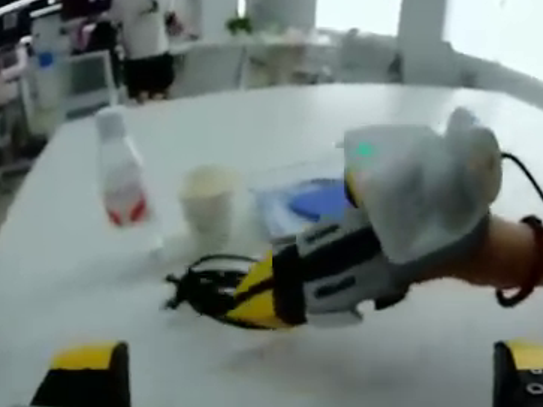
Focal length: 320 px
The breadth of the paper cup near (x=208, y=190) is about 5.3 centimetres.
